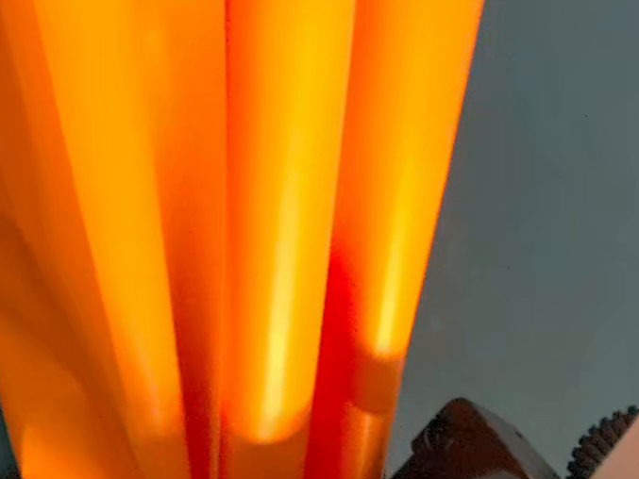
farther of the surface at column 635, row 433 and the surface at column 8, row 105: surface at column 635, row 433
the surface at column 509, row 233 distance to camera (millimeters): 301
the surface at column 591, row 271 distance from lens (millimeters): 361
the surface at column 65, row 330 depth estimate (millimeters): 112
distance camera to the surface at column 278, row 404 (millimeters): 120
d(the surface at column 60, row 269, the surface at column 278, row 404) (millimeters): 47
